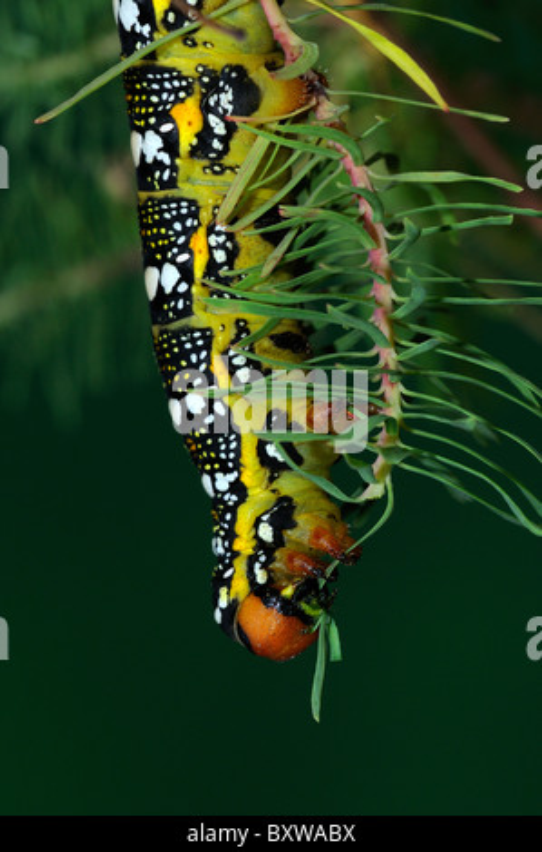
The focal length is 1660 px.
**Between the narrow green leaf @ x=421, y=104 and point x=19, y=53, what's closest to the camera?
[1] the narrow green leaf @ x=421, y=104
[2] point x=19, y=53**
[1]

**Depth reading at point x=249, y=535?
[1] 4.4 in
[2] 7.4 in
[3] 2.6 in**
[2]

**What's the camera depth reading for point x=236, y=488?
[1] 7.4 in
[2] 4.7 in**
[1]

